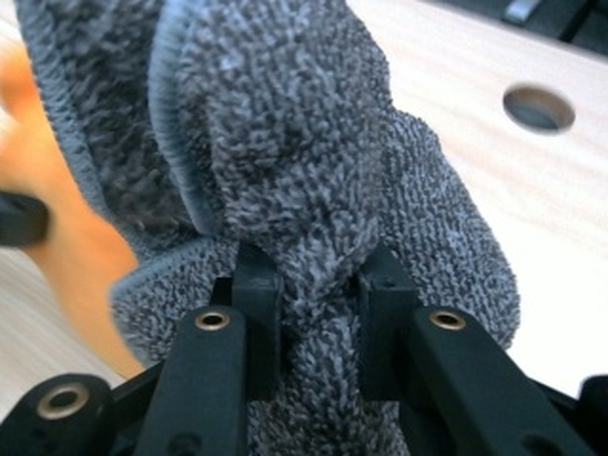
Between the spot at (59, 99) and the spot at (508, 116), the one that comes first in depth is the spot at (59, 99).
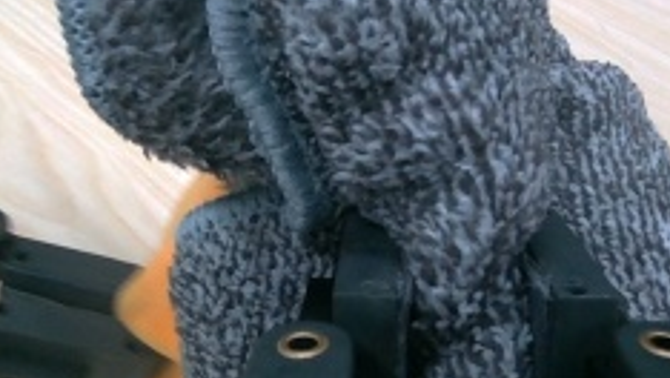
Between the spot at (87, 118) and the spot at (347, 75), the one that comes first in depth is the spot at (347, 75).
